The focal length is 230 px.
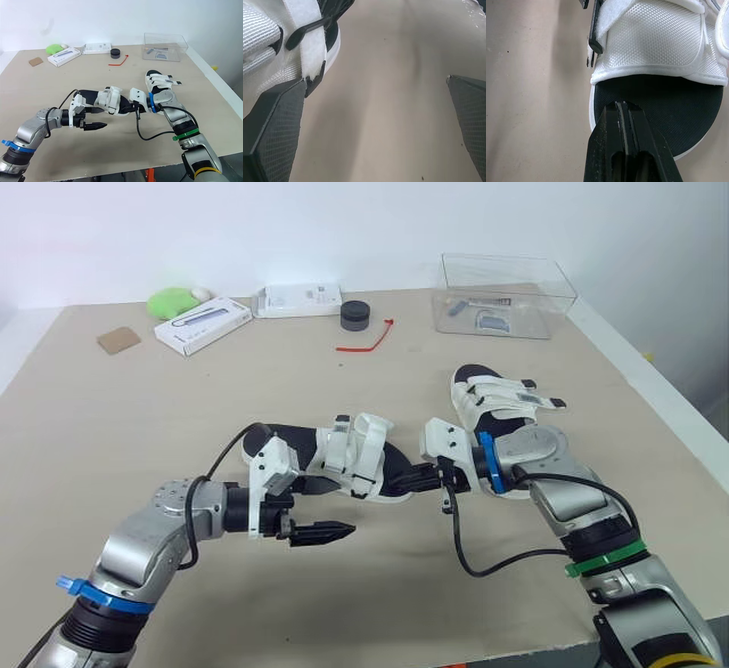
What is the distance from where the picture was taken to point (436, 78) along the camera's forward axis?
0.642 feet

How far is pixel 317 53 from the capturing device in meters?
0.116

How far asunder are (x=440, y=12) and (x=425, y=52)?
98 millimetres

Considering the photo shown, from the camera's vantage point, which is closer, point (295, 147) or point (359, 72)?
point (295, 147)

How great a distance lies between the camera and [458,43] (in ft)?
0.797

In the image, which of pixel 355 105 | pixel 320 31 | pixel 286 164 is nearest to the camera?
pixel 286 164

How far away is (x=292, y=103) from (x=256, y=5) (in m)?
0.043

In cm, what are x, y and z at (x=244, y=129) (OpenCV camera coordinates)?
(-3.3, 1.1, 6.2)

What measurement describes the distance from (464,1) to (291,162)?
13.33 inches

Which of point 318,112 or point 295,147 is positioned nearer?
point 295,147

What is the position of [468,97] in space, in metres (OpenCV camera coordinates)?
(0.039, 0.002, 0.086)

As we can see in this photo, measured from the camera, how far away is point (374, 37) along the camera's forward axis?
0.708 ft

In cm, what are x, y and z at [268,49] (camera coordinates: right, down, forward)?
(-3.6, -1.6, 8.5)

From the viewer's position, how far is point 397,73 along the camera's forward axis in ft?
0.622

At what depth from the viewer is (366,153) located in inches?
5.39

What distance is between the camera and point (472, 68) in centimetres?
21.6

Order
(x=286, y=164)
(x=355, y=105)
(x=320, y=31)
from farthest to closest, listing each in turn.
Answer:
(x=355, y=105) > (x=320, y=31) > (x=286, y=164)

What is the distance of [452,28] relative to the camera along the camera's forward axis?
261mm

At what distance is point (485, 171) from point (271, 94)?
0.243 ft

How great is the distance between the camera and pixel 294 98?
83mm

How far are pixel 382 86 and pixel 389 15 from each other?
11.3 cm

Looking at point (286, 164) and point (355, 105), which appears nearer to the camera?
point (286, 164)

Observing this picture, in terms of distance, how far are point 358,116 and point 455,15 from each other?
21.3 cm
